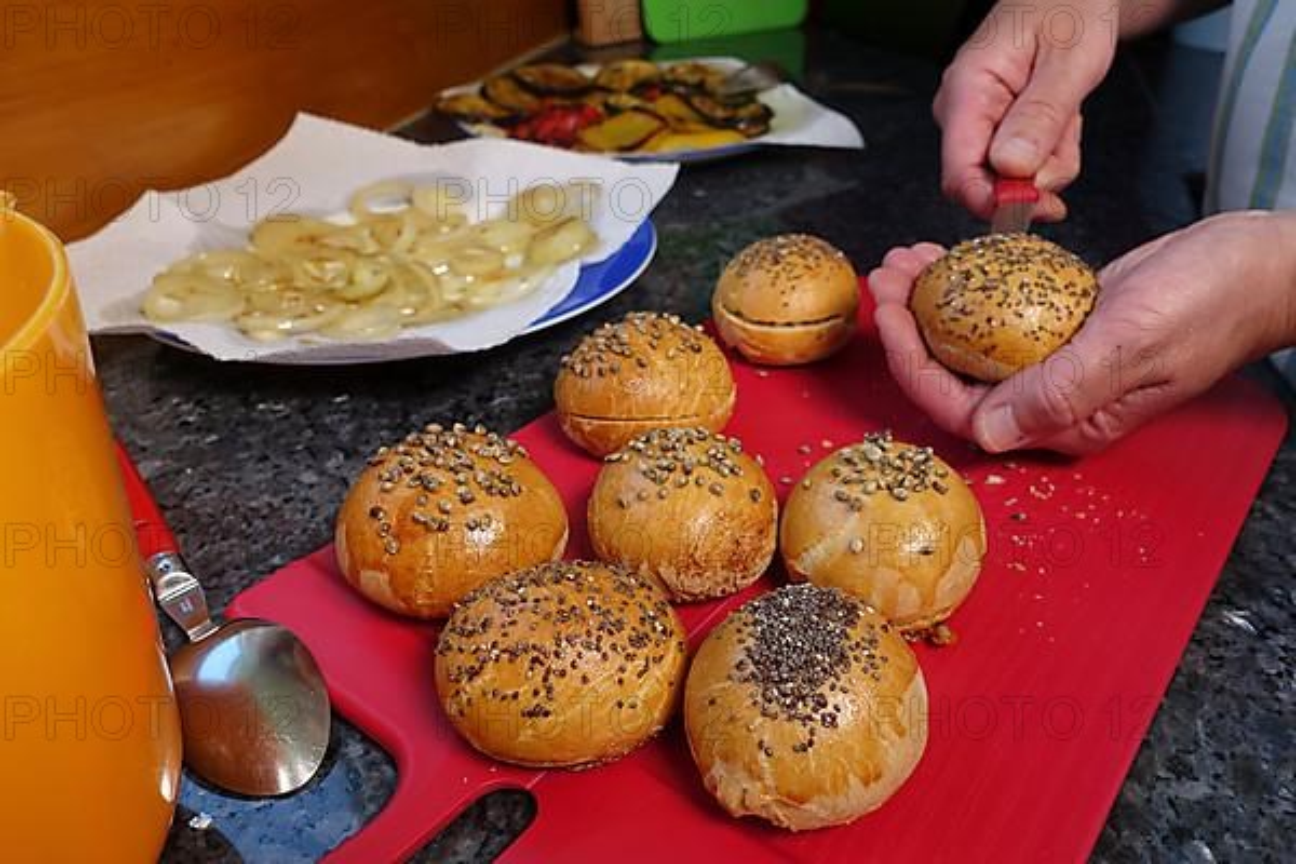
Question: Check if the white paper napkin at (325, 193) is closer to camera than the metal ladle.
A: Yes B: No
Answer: B

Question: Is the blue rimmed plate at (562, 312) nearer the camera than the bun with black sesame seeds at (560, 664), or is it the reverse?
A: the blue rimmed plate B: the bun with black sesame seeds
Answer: B

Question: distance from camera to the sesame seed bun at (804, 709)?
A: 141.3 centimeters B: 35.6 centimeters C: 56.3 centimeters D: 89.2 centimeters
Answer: C

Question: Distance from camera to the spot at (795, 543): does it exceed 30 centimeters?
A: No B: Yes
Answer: B

